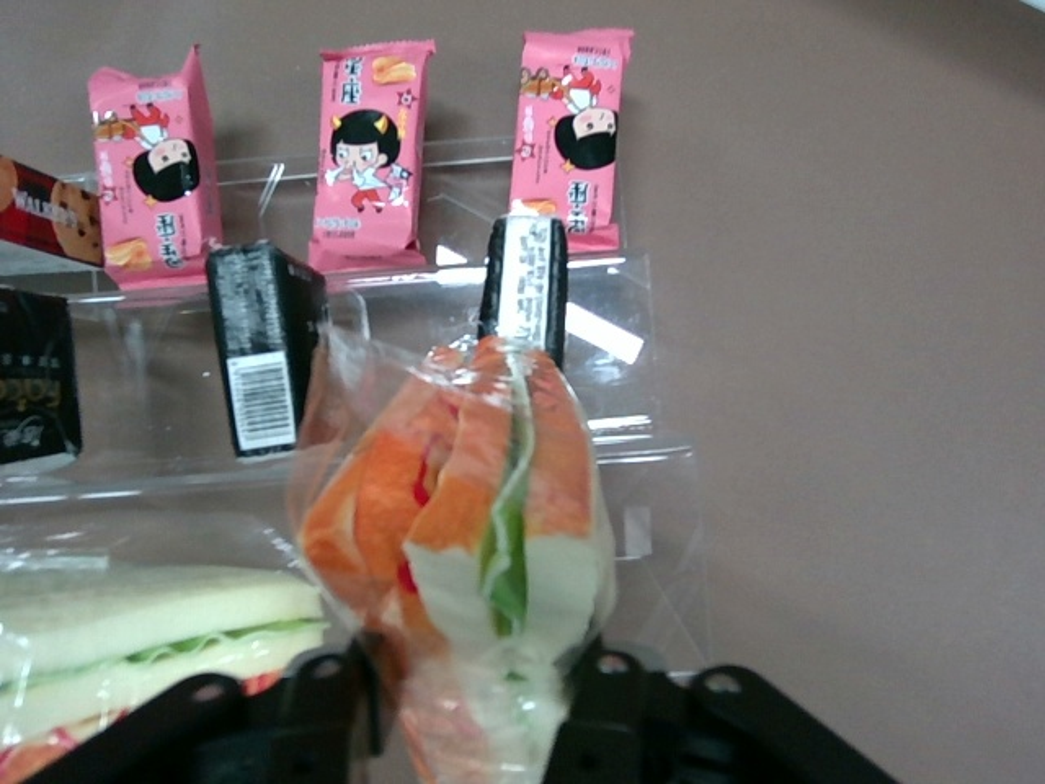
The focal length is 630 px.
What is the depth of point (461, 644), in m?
0.114
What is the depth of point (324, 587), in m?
0.118
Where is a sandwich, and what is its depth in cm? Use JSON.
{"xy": [95, 641], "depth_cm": 15.8}
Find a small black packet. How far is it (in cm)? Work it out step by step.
Pixel: (266, 298)
Edges: (260, 242), (290, 450)
Size in pixels = sqrt((290 - 260)^2 + (450 - 242)^2) = 210 px
Real size: about 7.3 cm
Depth = focal length * real size / size in pixels = 630 * 7.3 / 210 = 21.9 cm
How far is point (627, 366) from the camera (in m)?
0.356
